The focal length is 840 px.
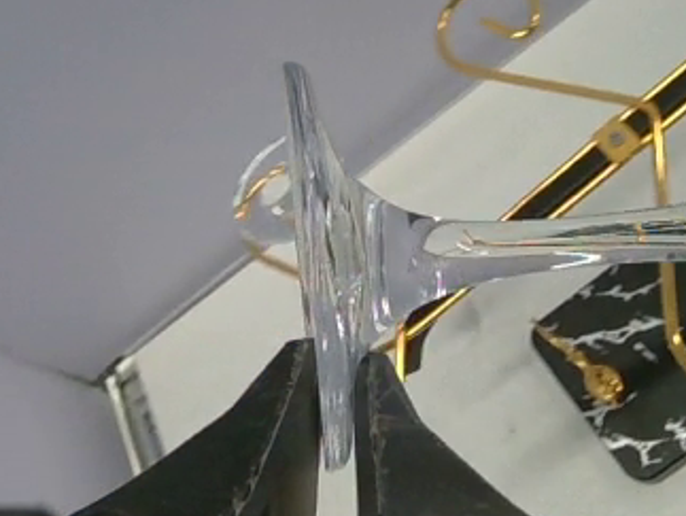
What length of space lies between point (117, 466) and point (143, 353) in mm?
111

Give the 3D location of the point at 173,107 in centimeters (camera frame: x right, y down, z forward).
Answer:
(-13.1, -11.6, 65.0)

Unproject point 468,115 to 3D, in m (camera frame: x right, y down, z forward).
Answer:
(0.112, -0.127, 0.745)

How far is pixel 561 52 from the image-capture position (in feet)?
2.366

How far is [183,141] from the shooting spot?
680 millimetres

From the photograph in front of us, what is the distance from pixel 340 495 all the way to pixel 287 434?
0.78 inches

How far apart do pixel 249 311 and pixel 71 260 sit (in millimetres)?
166

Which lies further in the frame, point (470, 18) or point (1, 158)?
point (470, 18)

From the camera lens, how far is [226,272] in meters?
0.817

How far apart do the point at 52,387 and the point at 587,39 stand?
58.4 cm

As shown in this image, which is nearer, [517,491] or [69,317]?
[517,491]

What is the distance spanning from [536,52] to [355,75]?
164mm

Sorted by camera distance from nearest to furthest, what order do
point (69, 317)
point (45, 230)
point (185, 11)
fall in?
point (185, 11)
point (45, 230)
point (69, 317)

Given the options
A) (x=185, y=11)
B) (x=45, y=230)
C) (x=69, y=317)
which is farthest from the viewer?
(x=69, y=317)

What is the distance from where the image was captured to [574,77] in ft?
2.314

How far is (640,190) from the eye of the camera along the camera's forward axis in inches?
25.00

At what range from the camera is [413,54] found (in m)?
0.719

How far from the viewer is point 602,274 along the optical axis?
23.91 inches

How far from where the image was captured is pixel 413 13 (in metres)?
0.685

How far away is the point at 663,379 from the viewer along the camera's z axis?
0.557 m

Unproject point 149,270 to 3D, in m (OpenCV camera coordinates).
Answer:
(-0.178, 0.012, 0.778)

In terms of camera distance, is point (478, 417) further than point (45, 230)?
No

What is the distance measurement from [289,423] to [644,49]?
25.97 inches
